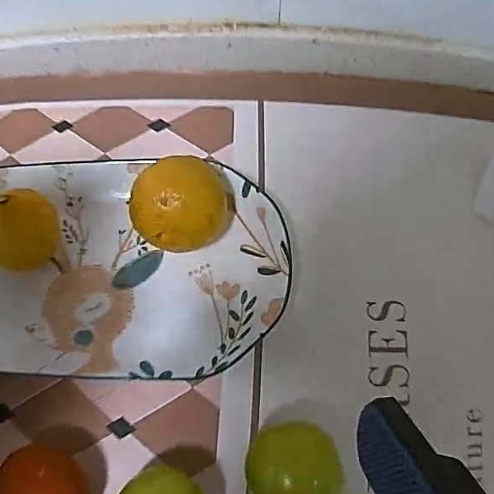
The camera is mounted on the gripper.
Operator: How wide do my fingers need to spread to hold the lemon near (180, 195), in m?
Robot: approx. 0.06 m
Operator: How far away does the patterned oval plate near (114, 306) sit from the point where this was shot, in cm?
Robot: approx. 34 cm
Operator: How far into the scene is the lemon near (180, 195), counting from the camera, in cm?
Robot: approx. 31 cm
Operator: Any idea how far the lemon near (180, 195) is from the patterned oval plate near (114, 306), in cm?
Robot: approx. 9 cm
